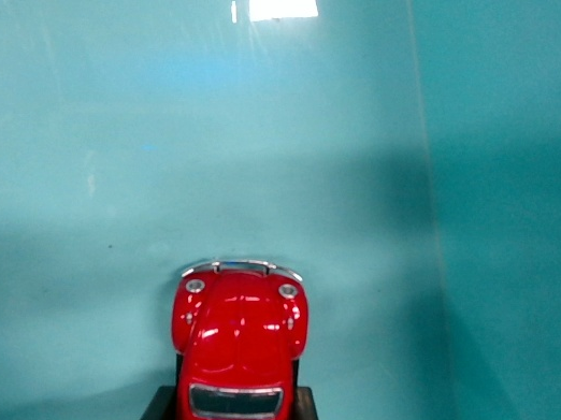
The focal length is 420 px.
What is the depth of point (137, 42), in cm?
13.2
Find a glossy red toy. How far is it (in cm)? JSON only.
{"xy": [241, 312], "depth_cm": 13.4}
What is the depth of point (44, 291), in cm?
14.7
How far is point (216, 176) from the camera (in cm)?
15.0
